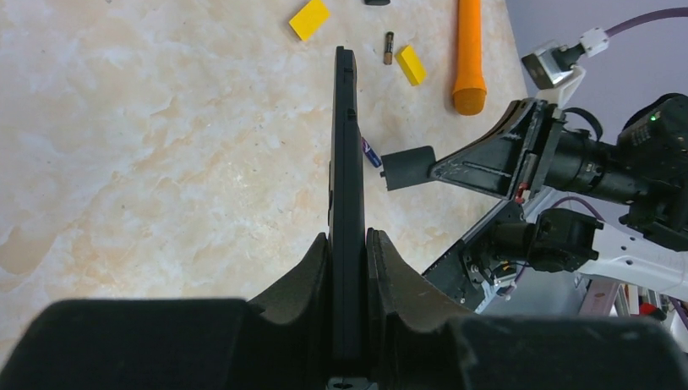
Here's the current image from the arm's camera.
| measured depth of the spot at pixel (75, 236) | 11 inches |
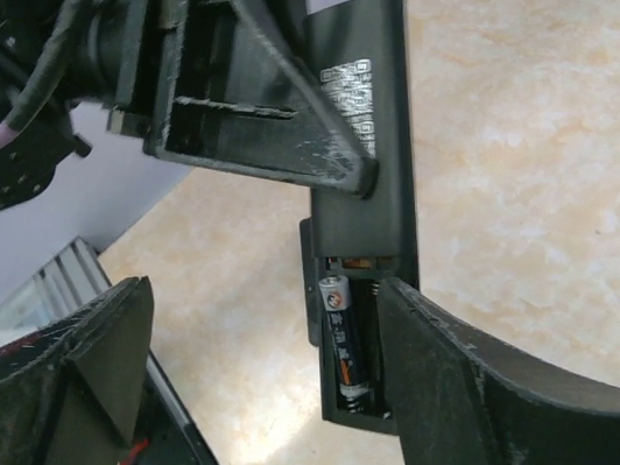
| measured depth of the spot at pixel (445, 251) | 20 inches |
